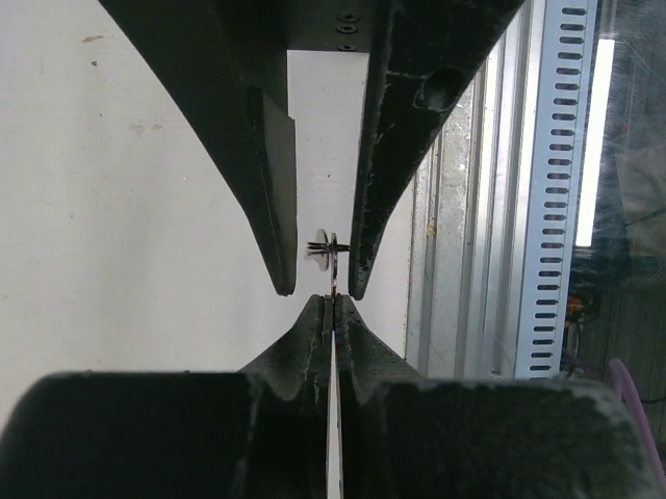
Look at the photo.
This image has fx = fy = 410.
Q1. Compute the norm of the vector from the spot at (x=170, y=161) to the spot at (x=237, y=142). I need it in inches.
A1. 9.3 in.

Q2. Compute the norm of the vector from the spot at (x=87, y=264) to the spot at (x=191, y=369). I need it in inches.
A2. 4.4 in.

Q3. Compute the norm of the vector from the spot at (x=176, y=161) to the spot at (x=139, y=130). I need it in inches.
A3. 1.3 in.

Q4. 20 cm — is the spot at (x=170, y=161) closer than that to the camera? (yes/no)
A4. No.

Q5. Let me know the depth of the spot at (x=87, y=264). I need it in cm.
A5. 30.3 cm.

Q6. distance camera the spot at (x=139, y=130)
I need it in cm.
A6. 29.3 cm.

